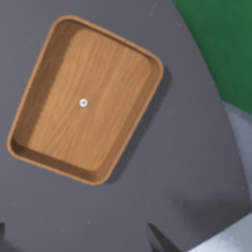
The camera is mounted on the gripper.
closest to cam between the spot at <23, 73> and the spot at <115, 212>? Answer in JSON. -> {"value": "spot at <23, 73>"}
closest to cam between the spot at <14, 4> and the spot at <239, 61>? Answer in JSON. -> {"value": "spot at <14, 4>"}
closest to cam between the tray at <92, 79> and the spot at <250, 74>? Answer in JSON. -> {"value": "tray at <92, 79>"}
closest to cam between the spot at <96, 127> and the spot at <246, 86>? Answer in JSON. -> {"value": "spot at <96, 127>"}
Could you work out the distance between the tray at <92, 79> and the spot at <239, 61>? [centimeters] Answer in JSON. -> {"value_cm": 63.5}
